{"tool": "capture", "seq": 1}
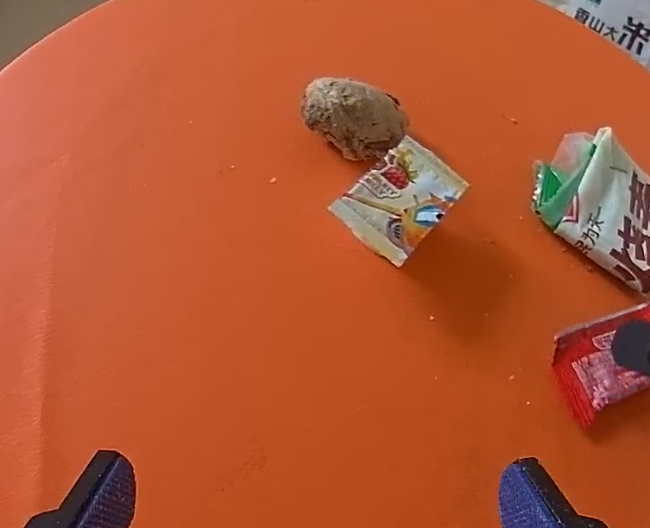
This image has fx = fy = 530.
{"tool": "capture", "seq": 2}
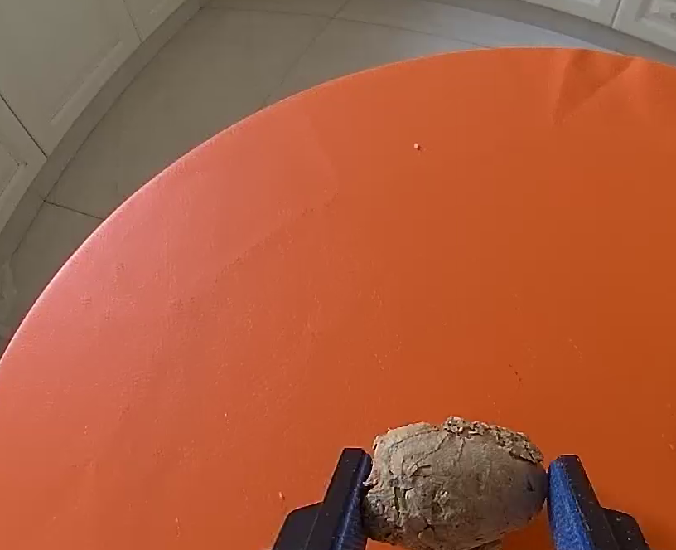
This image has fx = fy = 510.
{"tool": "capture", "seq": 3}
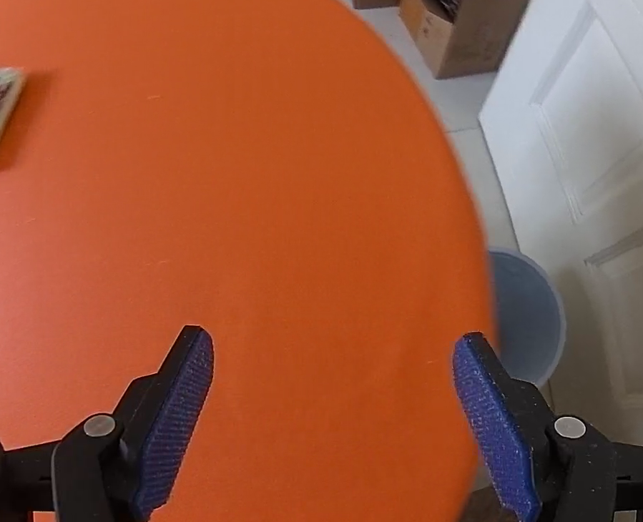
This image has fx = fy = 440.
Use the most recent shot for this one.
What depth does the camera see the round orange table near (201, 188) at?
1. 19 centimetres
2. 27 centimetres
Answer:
2
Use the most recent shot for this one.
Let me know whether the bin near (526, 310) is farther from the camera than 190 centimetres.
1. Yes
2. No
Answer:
2
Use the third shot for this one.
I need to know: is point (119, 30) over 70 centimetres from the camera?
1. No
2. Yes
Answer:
1
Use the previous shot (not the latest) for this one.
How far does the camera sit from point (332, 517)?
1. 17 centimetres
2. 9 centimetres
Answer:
2
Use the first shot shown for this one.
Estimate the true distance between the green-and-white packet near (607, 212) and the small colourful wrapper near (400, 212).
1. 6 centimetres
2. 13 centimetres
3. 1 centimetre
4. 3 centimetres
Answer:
2
